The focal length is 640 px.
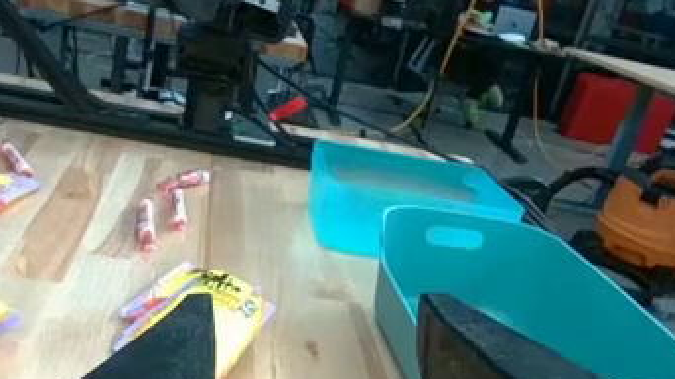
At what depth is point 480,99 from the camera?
4.48 metres

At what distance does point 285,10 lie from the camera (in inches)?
21.54

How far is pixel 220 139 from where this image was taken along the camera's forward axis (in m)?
0.73

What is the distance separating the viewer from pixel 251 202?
630 millimetres

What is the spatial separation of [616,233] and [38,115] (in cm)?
277.4

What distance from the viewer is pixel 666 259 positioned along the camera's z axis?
2889mm

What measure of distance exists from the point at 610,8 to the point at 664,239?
8.110 ft

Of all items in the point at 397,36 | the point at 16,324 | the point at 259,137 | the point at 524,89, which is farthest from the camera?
the point at 524,89

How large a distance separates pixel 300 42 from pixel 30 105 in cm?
102.0

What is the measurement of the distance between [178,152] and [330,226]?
23.6 centimetres

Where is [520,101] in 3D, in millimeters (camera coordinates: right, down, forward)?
(1193, -577, 4418)

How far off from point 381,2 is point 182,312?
3772mm

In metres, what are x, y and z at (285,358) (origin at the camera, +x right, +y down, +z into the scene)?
(-0.034, 0.108, 0.404)

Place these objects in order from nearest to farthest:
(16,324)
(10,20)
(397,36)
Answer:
(16,324), (10,20), (397,36)

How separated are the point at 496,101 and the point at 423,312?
4.57m

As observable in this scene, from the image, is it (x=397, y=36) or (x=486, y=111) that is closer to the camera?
(x=397, y=36)

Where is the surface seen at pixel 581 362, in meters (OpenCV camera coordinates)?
(0.162, 0.116, 0.441)

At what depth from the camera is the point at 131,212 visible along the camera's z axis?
21.48 inches

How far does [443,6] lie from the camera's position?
3762 millimetres

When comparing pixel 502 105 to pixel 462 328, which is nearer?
pixel 462 328

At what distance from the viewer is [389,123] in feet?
12.78

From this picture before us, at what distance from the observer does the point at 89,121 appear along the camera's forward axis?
70.5 cm

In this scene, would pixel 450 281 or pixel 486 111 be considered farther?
pixel 486 111
